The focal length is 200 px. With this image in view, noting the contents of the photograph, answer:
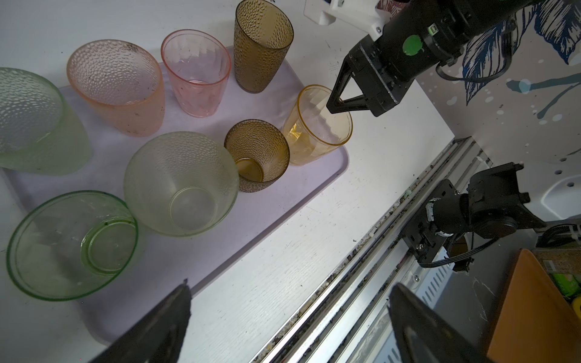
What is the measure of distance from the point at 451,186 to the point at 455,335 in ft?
1.609

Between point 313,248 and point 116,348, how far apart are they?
26.2cm

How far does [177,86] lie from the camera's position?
23.3 centimetres

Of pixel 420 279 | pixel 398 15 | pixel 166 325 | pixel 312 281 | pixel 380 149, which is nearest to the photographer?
pixel 166 325

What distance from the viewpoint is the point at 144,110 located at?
208mm

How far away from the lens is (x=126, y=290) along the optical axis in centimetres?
21.1

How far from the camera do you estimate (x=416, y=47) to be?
177mm

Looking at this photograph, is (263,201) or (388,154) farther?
(388,154)

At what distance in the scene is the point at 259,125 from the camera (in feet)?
0.810

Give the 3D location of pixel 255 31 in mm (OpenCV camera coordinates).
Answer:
(-51, -205, 307)

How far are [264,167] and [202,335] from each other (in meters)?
0.199

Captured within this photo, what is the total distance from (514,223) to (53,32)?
2.193 feet

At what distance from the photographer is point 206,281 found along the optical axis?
0.236 metres

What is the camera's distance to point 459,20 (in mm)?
153

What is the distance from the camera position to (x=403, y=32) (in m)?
0.178

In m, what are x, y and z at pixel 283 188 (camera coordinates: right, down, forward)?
(-0.009, 0.016, 0.311)

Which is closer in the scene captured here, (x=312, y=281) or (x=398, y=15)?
(x=398, y=15)

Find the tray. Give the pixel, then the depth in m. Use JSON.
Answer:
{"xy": [267, 204], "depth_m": 0.294}
